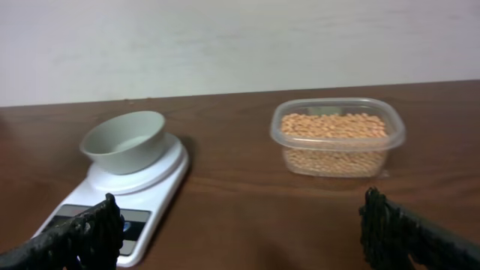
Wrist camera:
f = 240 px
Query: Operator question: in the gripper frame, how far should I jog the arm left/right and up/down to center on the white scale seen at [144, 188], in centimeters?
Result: left by 12.9 centimeters and down by 13.4 centimeters
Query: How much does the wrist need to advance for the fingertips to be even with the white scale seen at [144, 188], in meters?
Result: 0.198 meters
